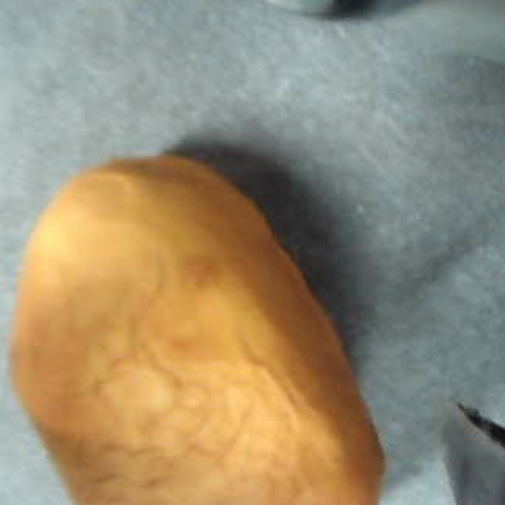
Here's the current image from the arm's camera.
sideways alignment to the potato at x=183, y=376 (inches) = 0.2 left
